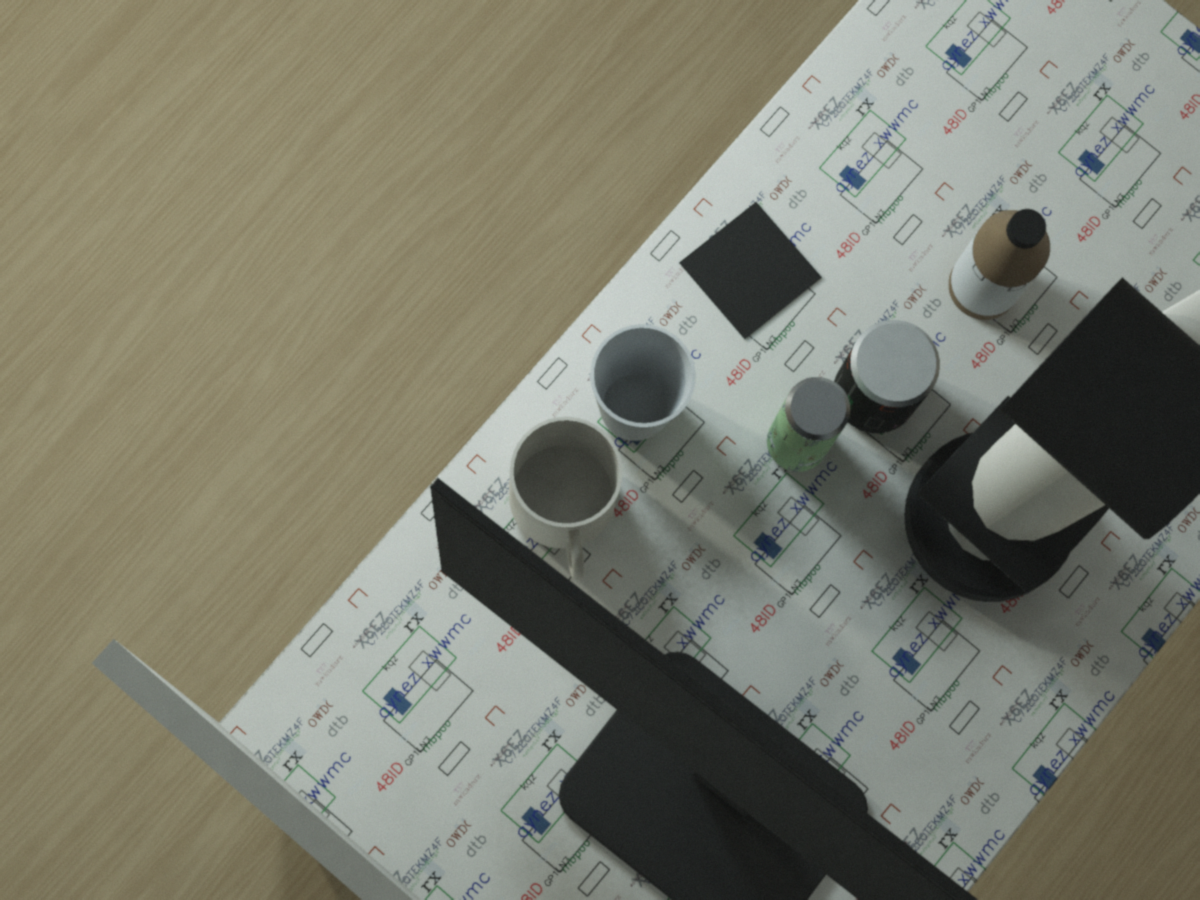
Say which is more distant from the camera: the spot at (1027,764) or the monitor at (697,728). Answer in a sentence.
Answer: Of the spot at (1027,764) and the monitor at (697,728), the one with the larger depth is the spot at (1027,764).
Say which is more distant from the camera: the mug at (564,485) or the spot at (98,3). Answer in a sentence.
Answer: Of the mug at (564,485) and the spot at (98,3), the one with the larger depth is the spot at (98,3).
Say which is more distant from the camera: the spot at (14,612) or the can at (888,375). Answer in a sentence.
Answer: Of the spot at (14,612) and the can at (888,375), the one with the larger depth is the spot at (14,612).
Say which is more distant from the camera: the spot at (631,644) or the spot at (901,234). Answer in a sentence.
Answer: Of the spot at (631,644) and the spot at (901,234), the one with the larger depth is the spot at (901,234).
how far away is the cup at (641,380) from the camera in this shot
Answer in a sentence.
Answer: The camera sees the cup at (641,380) at a depth of 198 cm.
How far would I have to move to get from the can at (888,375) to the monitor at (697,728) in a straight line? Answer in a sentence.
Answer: The straight-line distance between the can at (888,375) and the monitor at (697,728) is 44 cm.
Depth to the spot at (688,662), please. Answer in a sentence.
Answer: The camera sees the spot at (688,662) at a depth of 193 cm.
